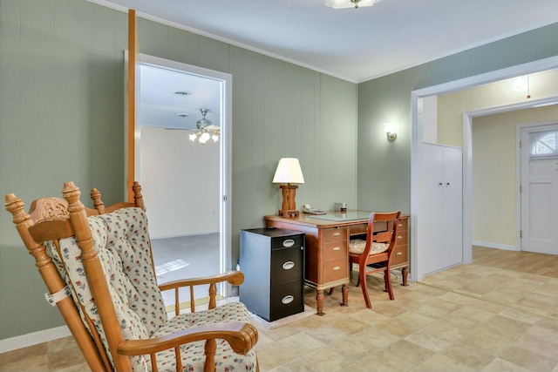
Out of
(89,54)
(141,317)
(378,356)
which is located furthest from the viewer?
(89,54)

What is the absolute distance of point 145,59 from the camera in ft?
8.91

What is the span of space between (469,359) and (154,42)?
3.45 meters

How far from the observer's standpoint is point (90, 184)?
248 centimetres

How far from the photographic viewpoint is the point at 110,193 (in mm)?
2568

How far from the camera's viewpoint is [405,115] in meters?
3.86

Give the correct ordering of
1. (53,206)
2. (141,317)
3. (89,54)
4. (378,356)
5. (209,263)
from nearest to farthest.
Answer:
(53,206)
(141,317)
(378,356)
(89,54)
(209,263)

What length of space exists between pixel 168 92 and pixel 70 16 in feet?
7.93

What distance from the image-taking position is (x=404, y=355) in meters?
2.10

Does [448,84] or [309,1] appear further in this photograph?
[448,84]

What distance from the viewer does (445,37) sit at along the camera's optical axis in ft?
10.3

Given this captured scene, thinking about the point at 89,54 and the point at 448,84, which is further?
the point at 448,84

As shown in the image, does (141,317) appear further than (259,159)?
No

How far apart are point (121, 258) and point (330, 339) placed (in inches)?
62.9

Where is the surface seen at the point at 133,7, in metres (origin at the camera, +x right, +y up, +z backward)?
(-1.21, 1.49, -2.61)

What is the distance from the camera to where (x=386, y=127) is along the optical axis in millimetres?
4008

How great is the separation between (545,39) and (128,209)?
3.72 m

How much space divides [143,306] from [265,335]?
115 cm

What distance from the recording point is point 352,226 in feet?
10.2

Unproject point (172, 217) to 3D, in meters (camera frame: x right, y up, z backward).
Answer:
(-2.42, -0.71, -7.08)

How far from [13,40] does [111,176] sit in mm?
1123

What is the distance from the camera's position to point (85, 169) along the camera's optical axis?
247 cm

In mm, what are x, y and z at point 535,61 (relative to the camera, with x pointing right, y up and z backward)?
(2371, 1151, -2889)
